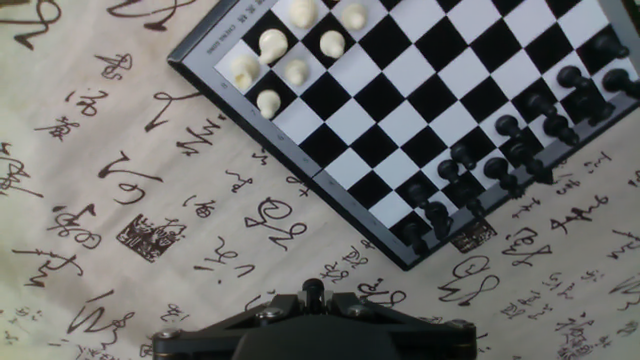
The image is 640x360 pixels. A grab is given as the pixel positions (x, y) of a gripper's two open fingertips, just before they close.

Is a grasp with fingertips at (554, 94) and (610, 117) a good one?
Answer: Yes

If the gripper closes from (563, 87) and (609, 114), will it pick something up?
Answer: Yes

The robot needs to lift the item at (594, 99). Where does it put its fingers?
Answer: [[559, 82], [615, 115]]

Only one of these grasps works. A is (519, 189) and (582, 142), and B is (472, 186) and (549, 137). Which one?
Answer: B

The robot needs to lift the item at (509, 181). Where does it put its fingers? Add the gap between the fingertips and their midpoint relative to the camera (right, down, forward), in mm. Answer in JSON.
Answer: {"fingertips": [[499, 146], [521, 182]], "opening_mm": 33, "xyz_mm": [118, -7, 286]}

